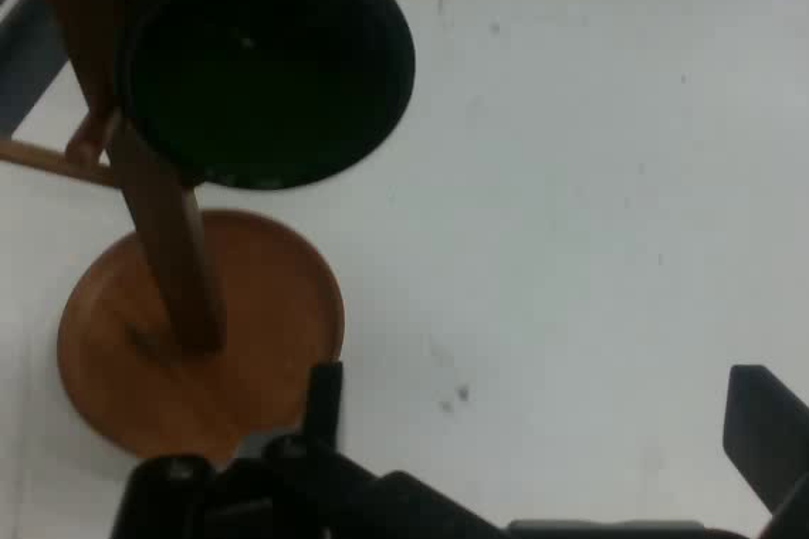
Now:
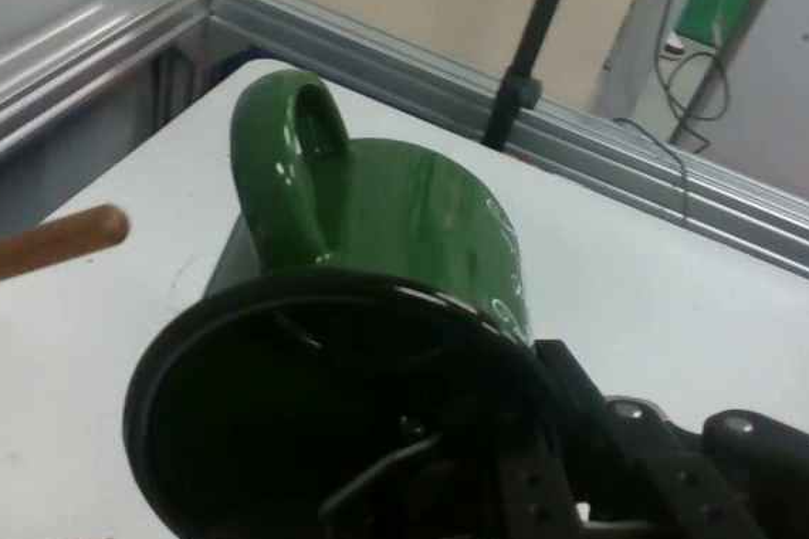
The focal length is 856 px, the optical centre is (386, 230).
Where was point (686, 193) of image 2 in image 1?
out of view
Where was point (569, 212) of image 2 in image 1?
out of view
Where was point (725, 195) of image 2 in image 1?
out of view
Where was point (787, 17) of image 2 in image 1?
out of view
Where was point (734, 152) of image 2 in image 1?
out of view
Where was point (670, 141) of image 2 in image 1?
out of view
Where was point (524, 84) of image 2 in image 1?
out of view
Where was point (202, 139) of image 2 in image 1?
out of view
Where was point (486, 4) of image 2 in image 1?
out of view
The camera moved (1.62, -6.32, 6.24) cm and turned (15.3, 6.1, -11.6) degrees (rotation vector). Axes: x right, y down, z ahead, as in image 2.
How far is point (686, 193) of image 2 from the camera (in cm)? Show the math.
In image 1: out of view, so can't triangulate
Estimated depth ≈ 94.9 cm
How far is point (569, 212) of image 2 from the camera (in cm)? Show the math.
In image 1: out of view, so can't triangulate
Estimated depth ≈ 77.0 cm
